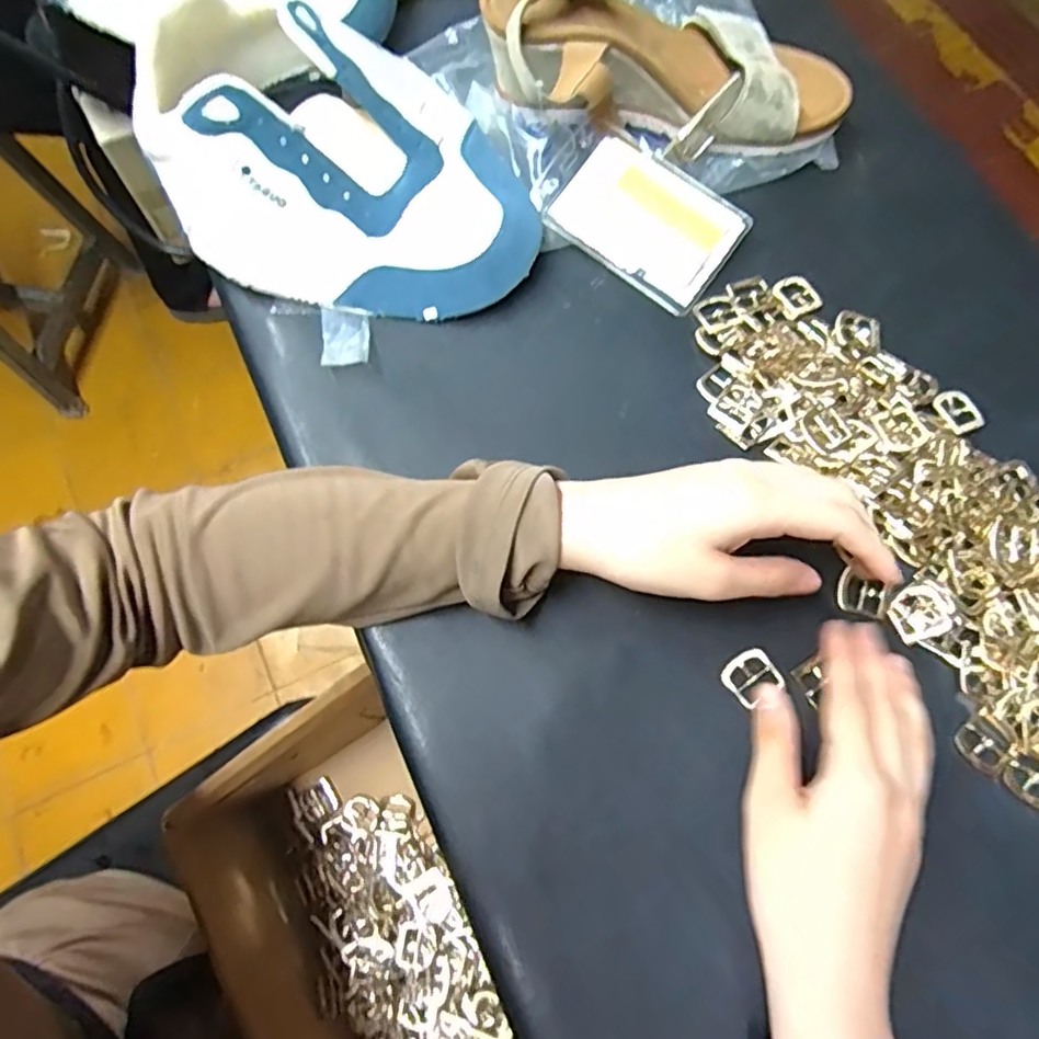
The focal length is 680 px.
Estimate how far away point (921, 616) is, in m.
0.352
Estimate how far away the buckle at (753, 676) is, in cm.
34.6
